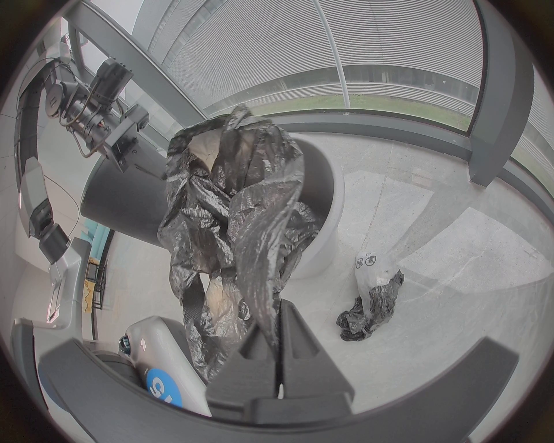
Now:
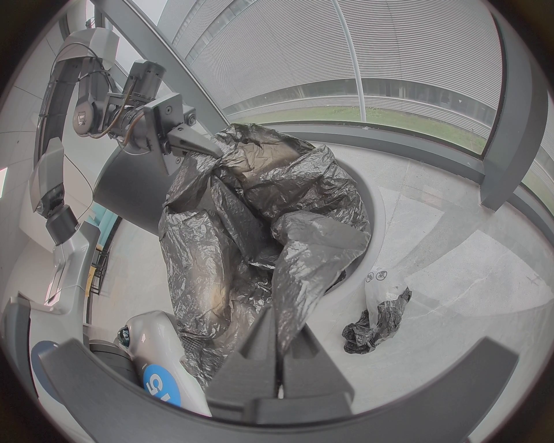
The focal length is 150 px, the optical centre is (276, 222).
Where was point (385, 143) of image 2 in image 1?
[367, 127]
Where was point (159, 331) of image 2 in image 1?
[157, 336]
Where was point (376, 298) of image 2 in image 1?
[367, 284]
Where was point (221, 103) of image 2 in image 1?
[201, 103]
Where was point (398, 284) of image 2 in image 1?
[388, 268]
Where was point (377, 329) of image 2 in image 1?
[371, 315]
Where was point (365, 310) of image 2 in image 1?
[358, 296]
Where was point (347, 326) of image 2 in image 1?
[341, 314]
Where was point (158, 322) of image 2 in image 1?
[155, 327]
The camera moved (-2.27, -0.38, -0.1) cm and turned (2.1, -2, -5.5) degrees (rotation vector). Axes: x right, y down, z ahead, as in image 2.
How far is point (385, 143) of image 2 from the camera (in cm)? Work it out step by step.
In image 1: (367, 127)
Lens distortion: too large to triangulate
Depth ≈ 39.7 cm
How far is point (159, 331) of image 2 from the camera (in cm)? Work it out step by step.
In image 1: (157, 336)
Lens distortion: too large to triangulate
Depth ≈ 21.4 cm
